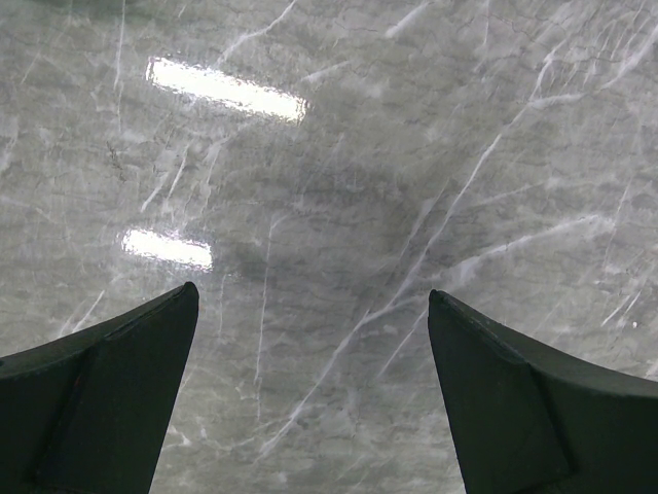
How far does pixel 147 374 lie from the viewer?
0.11 metres

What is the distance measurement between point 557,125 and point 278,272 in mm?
170

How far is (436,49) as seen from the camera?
199 mm

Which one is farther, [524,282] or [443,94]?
[524,282]

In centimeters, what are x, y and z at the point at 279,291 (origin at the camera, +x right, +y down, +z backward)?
(-2.7, 2.3, -22.2)

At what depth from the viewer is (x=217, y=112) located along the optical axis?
19.6 centimetres

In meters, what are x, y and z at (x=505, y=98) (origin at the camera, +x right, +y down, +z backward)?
(0.093, -0.079, -0.208)

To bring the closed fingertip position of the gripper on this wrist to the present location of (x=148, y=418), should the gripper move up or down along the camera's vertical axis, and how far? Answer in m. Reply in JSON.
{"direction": "down", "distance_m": 0.029}

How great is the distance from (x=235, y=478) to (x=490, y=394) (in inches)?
8.39

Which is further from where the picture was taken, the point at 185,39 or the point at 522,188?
the point at 522,188

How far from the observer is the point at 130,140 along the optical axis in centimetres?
19.5

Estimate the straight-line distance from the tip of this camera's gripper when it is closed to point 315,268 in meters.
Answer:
0.07

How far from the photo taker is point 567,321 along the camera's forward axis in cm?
24.4

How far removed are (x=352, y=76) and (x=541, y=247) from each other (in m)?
0.14

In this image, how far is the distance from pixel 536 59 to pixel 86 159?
0.760ft

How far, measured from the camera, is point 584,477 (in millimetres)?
63

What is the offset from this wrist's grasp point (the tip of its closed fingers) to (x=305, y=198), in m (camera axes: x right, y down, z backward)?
(-0.005, -0.044, -0.061)

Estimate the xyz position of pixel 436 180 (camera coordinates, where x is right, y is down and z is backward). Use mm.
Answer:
(58, -37, -215)

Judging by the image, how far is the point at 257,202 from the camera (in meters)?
0.21

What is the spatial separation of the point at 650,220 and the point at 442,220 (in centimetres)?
12.7

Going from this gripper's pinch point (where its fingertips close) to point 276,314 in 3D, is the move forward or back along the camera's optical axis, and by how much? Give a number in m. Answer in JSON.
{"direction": "forward", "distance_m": 0.076}

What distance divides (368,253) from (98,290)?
0.15 m

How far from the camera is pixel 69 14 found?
0.590ft

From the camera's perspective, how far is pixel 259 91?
0.20 metres

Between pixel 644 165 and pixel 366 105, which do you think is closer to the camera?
pixel 366 105
